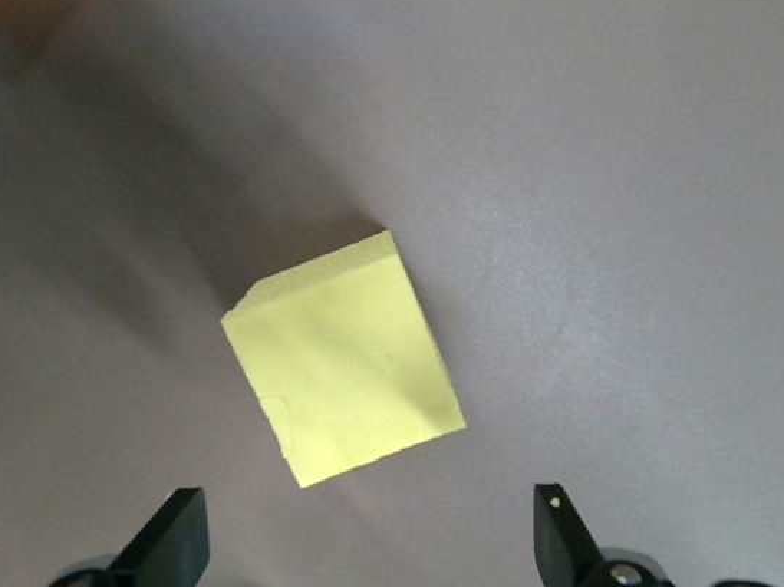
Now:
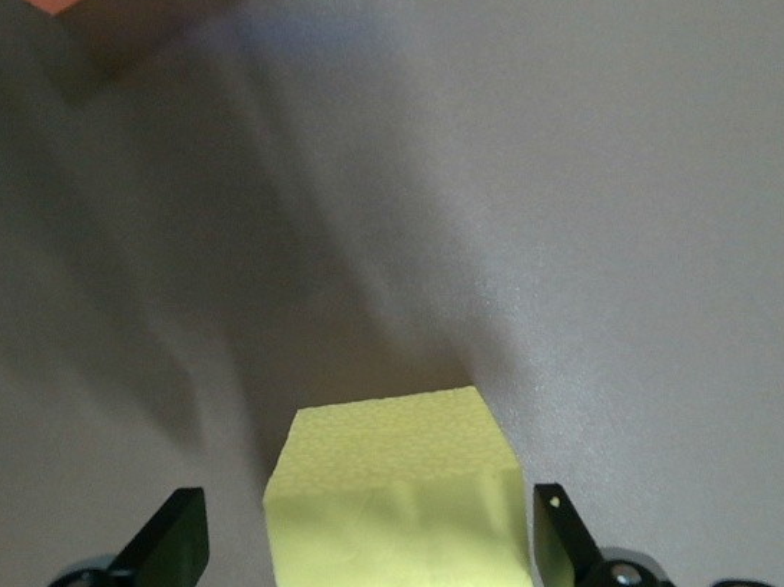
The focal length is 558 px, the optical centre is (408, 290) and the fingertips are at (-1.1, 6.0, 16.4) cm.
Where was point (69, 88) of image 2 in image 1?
[4, 68]
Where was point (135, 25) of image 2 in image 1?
[38, 4]
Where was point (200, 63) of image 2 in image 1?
[98, 25]
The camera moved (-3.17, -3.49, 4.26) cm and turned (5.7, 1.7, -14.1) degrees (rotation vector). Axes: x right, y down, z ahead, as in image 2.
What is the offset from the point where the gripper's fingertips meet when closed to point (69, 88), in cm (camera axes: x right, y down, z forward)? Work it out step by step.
Same point in image 1: (4, 68)
Lens distortion: small
With the camera's turn undone = (4, 68) rotated by (-5.7, -1.7, 14.1) degrees = (55, 36)
Disparity in y = 36 - 88 = -52 px
Pixels from centre = 36 - 290 = -254 px
Depth = (focal length * move down - pixels from centre * move ahead) / disparity = (558 * (-3.49) - (-254) * 4.26) / (-52) = (-1947.42 - (-1082.04)) / (-52) = -865.38 / (-52) = 16.6 cm
Right of the camera ≈ -10.2 cm
Down from the camera ≈ -6.2 cm
From the fingertips = (right, down, depth) - fingertips = (-10.2, -6.2, 16.6) - (-1.1, 6.0, 16.4) = (-9.1, -12.2, 0.2) cm
Between the fingers? no
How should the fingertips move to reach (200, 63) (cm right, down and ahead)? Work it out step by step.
Same point in image 1: (98, 25)
Lens distortion: too large to triangulate
Estimated depth ≈ 16.4 cm
Right of the camera = (x - centre x) * depth / focal length = (200 - 408) * 16.4 / 558 = -6.1 cm
Down from the camera = (y - centre y) * depth / focal length = (63 - 290) * 16.4 / 558 = -6.7 cm
From the fingertips = (right, down, depth) - fingertips = (-6.1, -6.7, 16.4) - (-1.1, 6.0, 16.4) = (-5.0, -12.7, 0.0) cm
Between the fingers? no
